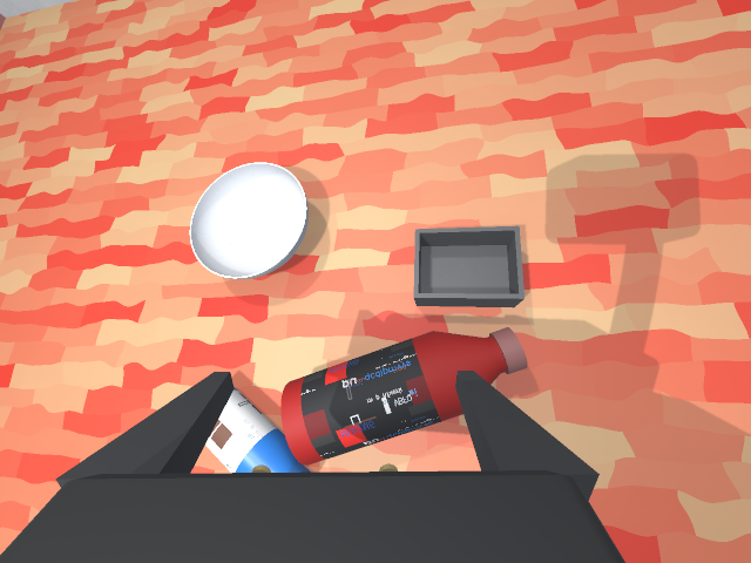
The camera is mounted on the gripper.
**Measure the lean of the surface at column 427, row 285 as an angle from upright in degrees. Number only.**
89

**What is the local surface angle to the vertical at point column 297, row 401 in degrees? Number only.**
65

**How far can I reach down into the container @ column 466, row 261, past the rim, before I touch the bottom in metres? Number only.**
0.03

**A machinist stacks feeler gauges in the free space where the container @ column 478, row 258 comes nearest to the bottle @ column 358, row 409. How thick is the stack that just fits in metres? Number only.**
0.02

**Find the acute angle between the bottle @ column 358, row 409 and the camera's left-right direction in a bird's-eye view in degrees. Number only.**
18

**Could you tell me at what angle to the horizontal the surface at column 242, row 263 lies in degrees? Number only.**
39

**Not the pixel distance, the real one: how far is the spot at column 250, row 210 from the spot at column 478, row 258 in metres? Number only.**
0.23

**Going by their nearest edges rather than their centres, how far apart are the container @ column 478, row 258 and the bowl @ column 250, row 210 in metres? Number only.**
0.09

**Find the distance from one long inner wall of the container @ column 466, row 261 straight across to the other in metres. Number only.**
0.05

